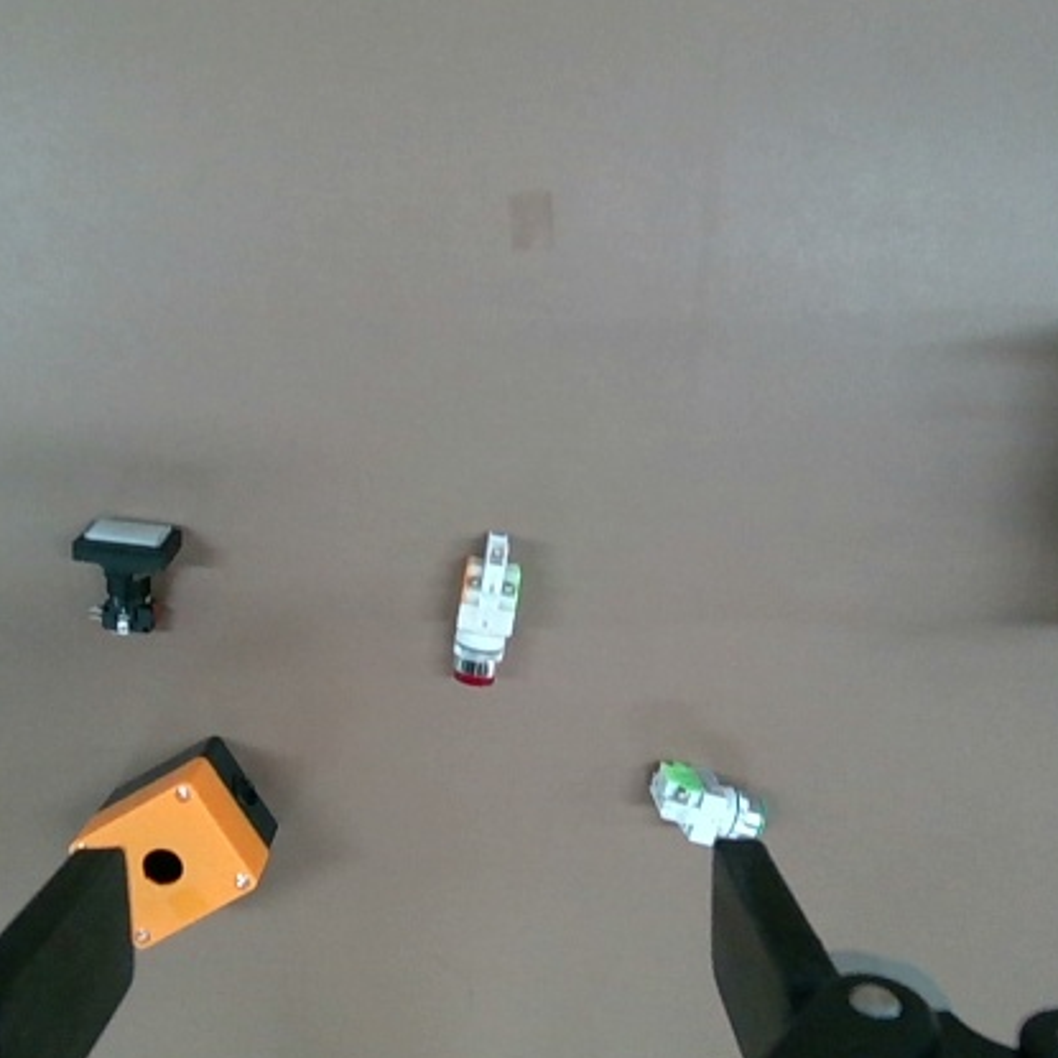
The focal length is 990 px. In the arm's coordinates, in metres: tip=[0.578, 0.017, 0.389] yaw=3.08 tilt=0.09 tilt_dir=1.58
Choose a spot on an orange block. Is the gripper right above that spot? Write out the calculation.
Orange block: pixel (189, 824)
Where the gripper would land: (467, 476)
Error right in the image ≈ -0.149 m
Error up in the image ≈ -0.172 m
Image right, in the arm's axes = (cos(yaw), sin(yaw)) = (cos(3.08), sin(3.08)) = (-0.998, 0.062)
Image up, in the arm's axes = (-sin(yaw), cos(yaw)) = (-0.062, -0.998)
Move = error right * image right + error up * image up = -0.149 * (-0.998, 0.062) + (-0.172) * (-0.062, -0.998) = (0.159, 0.162) m
Goal = tip + move = (0.578, 0.017) + (0.159, 0.162) = (0.737, 0.179) m
Length of the move = sqrt(0.159^2 + 0.162^2) = 0.227 m
Lined up (within 0.02 m)? 0.227 >= 0.02, so no
